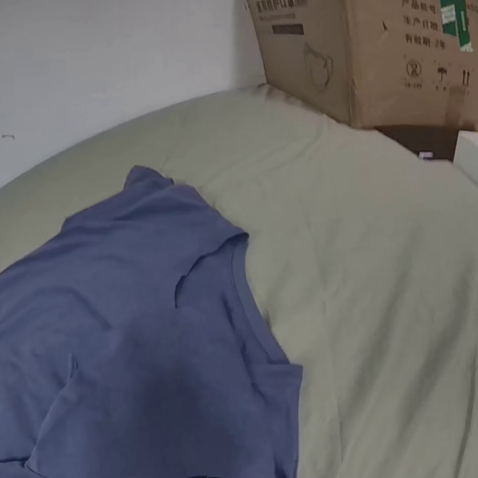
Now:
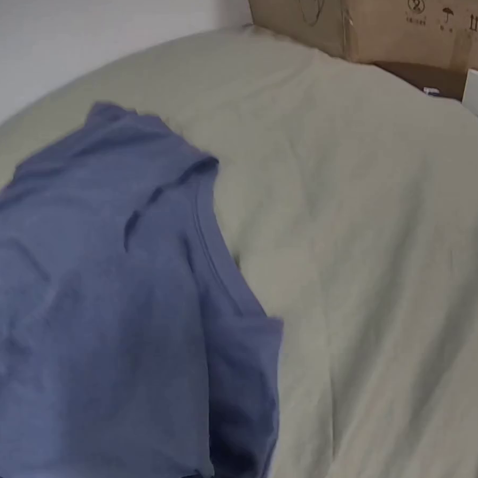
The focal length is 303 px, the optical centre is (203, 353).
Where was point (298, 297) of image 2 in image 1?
[313, 347]
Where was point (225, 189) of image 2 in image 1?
[253, 257]
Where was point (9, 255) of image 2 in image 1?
[67, 301]
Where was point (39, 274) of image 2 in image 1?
[99, 320]
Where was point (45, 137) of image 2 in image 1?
[85, 191]
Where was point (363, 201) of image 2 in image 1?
[363, 269]
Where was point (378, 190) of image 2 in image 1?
[375, 259]
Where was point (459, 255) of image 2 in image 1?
[438, 308]
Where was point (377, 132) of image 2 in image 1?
[376, 204]
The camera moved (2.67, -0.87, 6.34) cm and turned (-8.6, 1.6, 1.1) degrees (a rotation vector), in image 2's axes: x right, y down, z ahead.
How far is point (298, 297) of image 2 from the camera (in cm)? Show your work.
In image 1: (313, 347)
Lens distortion: too large to triangulate
Depth by eye ≈ 18.5 cm
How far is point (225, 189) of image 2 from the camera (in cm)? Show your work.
In image 1: (253, 257)
Lens distortion: too large to triangulate
Depth by eye ≈ 23.7 cm
